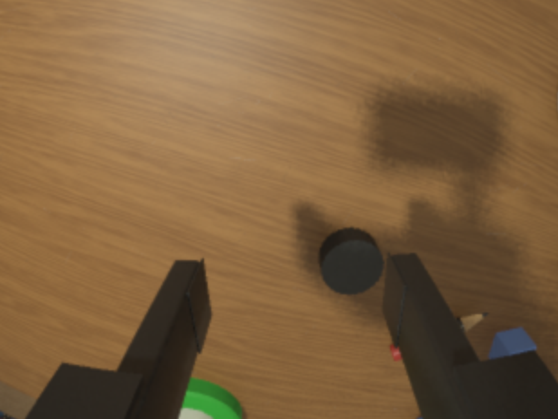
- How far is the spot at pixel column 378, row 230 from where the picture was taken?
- Maybe 10.3 inches.
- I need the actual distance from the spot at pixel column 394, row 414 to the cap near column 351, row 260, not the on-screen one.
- Around 8.2 inches.
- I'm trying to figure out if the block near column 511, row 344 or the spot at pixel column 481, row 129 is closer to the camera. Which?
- I'd say the spot at pixel column 481, row 129.
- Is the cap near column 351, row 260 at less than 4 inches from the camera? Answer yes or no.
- No
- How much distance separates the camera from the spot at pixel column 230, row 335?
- About 11.7 inches.
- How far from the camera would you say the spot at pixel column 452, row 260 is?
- Estimated at 10.7 inches.
